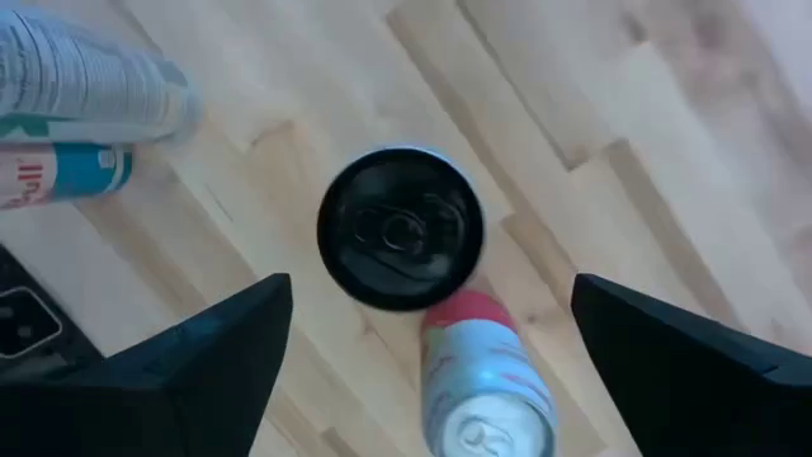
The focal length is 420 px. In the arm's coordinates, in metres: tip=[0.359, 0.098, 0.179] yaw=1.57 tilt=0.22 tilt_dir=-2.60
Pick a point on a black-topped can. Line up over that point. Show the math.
Black-topped can: pixel (400, 229)
Going straight down, the gripper lands at: (446, 267)
Error right in the image ≈ -0.015 m
Error up in the image ≈ 0.013 m
Image right, in the arm's axes = (cos(yaw), sin(yaw)) = (cos(1.57), sin(1.57)) = (0.001, 1.000)
Image up, in the arm's axes = (-sin(yaw), cos(yaw)) = (-1.000, 0.001)
Move = error right × image right + error up × image up = -0.015 × (0.001, 1.000) + 0.013 × (-1.000, 0.001) = (-0.013, -0.015) m
New position = tip + move = (0.359, 0.098) + (-0.013, -0.015) = (0.346, 0.083) m
Length of the move = √((-0.013)² + (-0.015)²) = 0.01985 m
Lined up to begin with (within 0.02 m)? 0.01985 < 0.02, so yes
